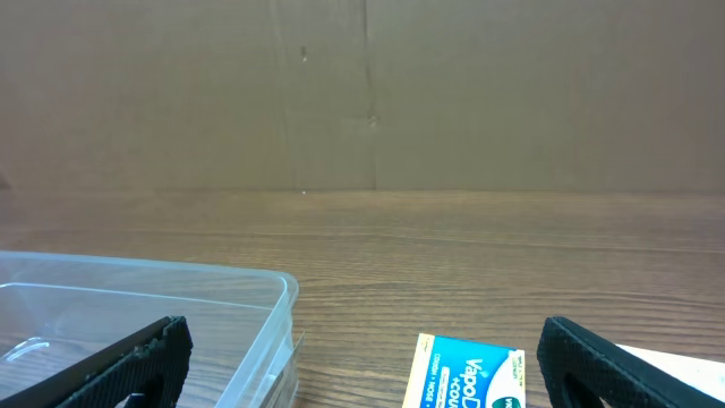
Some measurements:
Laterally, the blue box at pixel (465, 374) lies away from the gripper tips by 7.6 cm right.
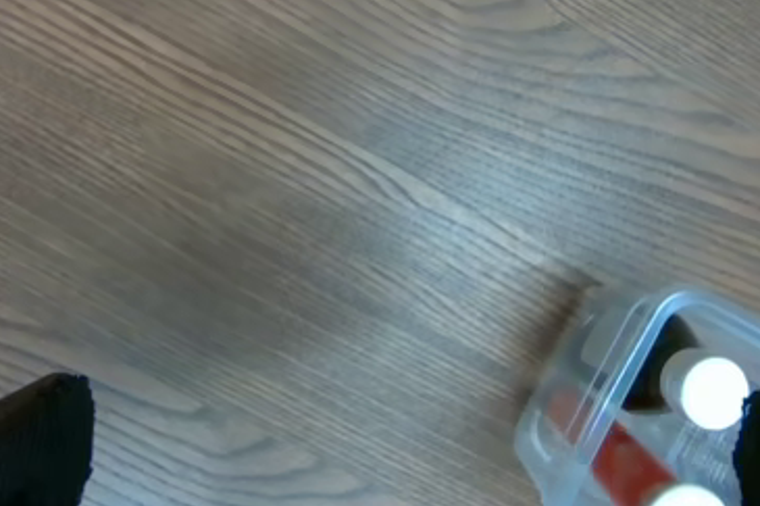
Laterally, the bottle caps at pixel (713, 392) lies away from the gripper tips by 12.4 cm right.
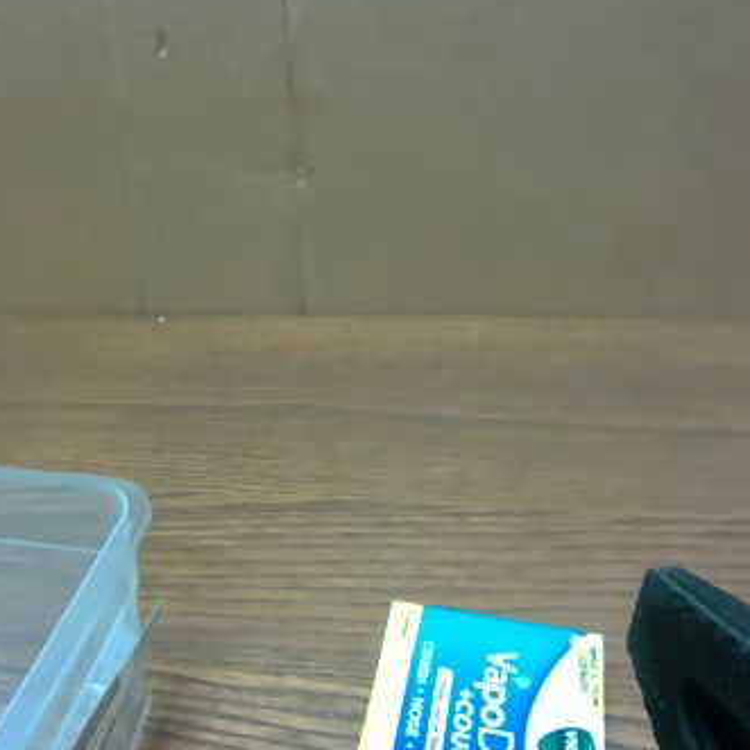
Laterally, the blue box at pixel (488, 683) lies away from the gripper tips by 7.7 cm right.
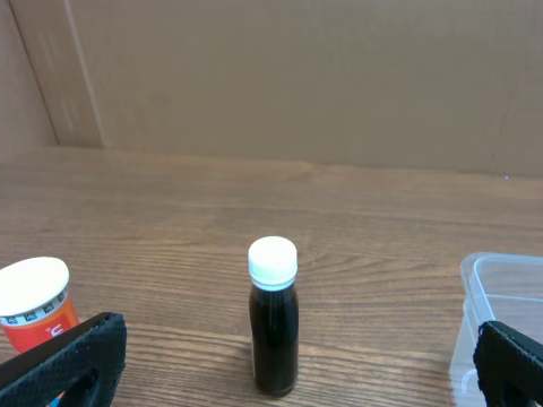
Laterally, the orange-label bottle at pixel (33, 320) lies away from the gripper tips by 12.6 cm left.
